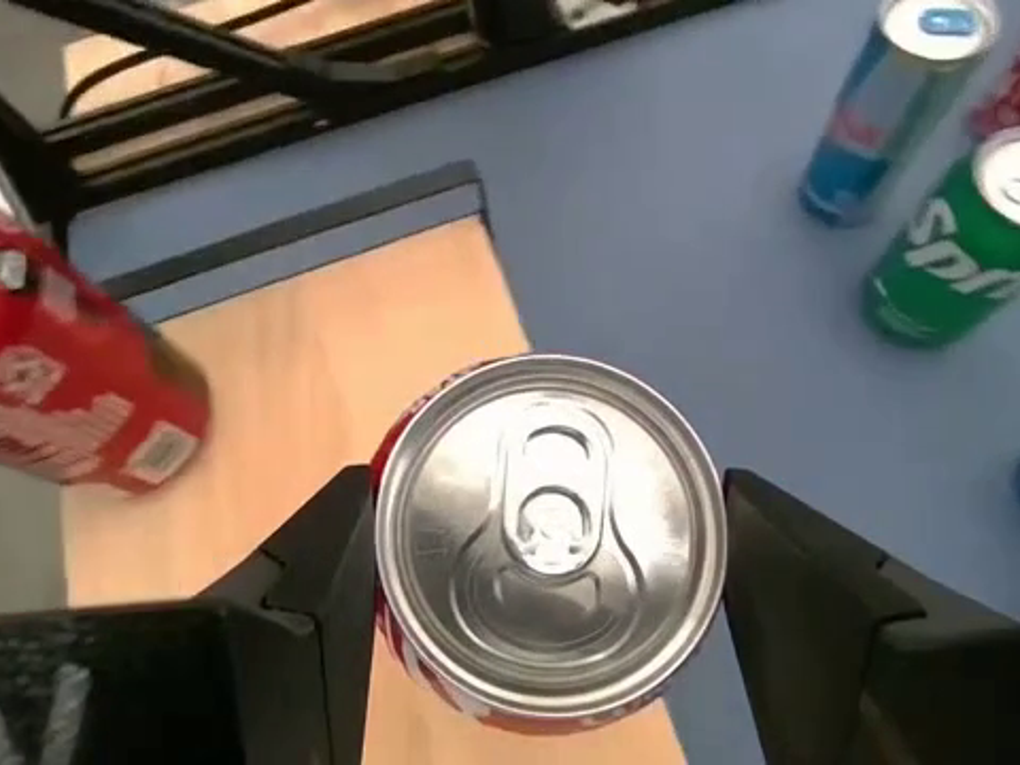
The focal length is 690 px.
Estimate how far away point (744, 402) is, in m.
0.40
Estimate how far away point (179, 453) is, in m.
0.25
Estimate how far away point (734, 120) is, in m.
0.48
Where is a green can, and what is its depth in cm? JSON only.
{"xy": [1016, 209], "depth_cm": 29.5}
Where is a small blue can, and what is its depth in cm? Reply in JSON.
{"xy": [931, 39], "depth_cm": 32.1}
